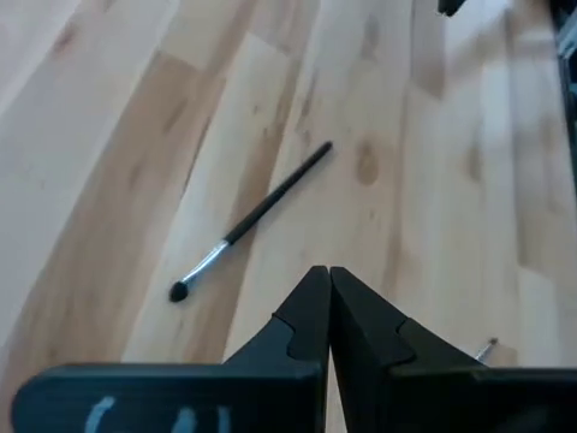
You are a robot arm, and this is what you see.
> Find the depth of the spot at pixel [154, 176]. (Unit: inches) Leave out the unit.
8
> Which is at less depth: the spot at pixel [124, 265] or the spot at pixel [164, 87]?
spot at pixel [124, 265]
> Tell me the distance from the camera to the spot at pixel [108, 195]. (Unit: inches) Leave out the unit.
7
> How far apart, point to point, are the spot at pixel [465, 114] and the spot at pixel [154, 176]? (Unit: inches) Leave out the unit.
11
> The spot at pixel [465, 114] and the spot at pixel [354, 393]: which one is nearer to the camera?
spot at pixel [354, 393]
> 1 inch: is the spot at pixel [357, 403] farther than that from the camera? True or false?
True.
